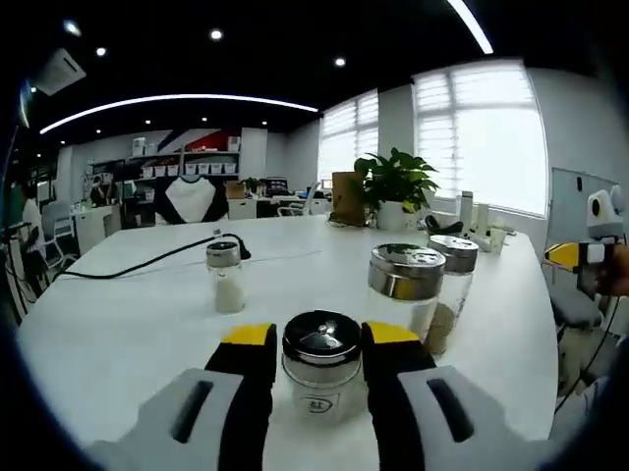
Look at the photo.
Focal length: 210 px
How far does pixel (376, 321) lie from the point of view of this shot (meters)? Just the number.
0.12

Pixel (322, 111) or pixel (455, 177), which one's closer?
pixel (455, 177)

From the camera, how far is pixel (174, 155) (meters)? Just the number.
3.60

